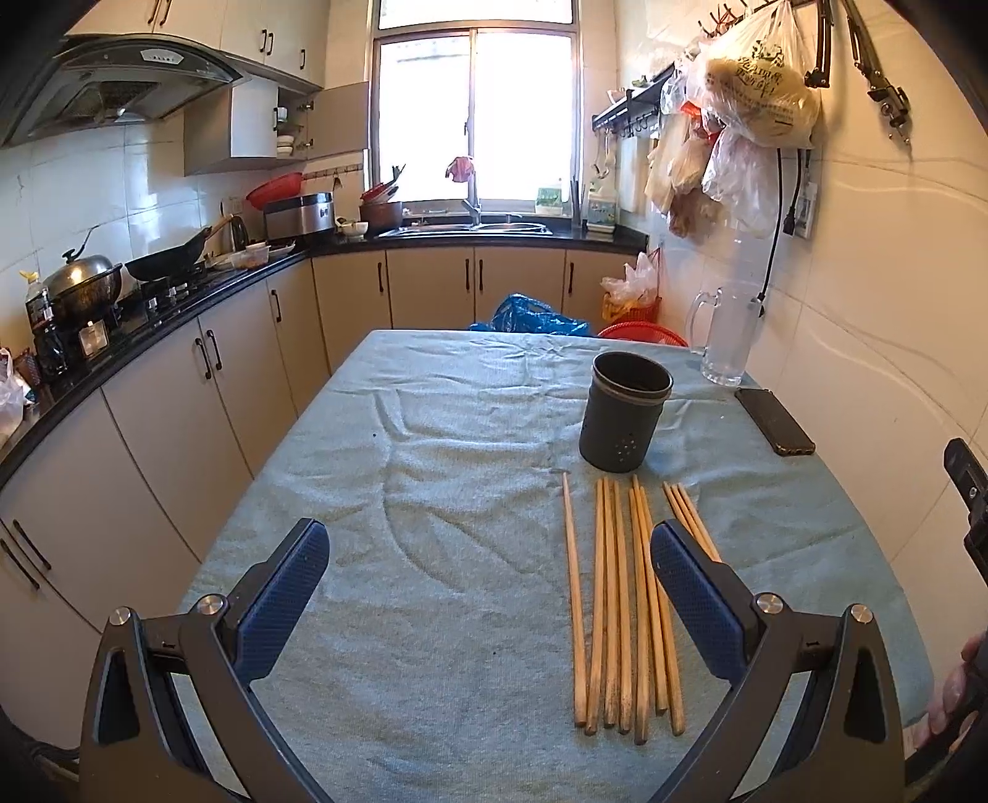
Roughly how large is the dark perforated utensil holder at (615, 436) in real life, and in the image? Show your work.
Physical size: about 12.7 cm
Edge pixels: (615, 473), (636, 353)
Apparent size = sqrt((636 - 615)^2 + (473 - 353)^2) = 122 px
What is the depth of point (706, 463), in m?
0.39
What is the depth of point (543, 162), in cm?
172.2
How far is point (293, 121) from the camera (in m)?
1.42
